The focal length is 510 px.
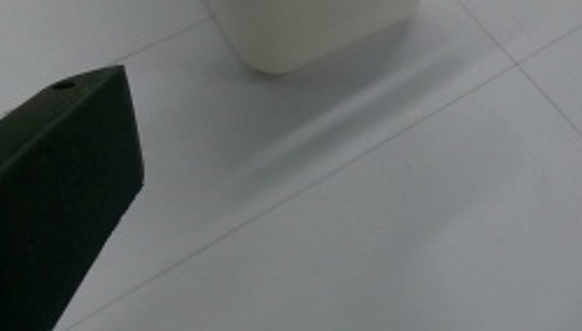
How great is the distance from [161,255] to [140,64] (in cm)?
8.5

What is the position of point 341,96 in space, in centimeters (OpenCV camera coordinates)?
(2.1, -2.9, 21.1)

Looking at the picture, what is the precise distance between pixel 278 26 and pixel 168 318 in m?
0.11

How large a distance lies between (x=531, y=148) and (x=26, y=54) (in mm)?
218

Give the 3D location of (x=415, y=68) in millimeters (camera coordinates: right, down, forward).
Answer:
(55, -42, 214)

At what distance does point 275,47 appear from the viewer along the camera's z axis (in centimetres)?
19.3

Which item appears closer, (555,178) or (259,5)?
(259,5)

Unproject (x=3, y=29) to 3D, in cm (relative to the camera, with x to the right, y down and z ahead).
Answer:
(-12.6, -6.1, 23.4)

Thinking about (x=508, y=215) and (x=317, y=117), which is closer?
(x=508, y=215)

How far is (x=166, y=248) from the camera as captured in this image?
0.627 feet

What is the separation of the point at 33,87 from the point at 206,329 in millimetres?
125

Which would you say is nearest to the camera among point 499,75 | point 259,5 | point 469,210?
point 259,5

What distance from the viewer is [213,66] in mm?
221

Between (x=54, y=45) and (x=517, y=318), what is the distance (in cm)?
21.8

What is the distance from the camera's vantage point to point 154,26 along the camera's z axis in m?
0.23

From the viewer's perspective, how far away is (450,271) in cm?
18.1

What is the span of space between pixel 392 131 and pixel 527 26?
0.09 m

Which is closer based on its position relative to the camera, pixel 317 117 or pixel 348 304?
pixel 348 304

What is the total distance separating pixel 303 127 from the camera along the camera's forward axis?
0.21 meters

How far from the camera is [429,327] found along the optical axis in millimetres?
174

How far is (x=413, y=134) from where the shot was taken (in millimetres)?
203

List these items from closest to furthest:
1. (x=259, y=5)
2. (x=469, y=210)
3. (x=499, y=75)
(x=259, y=5)
(x=469, y=210)
(x=499, y=75)

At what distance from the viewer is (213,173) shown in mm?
201
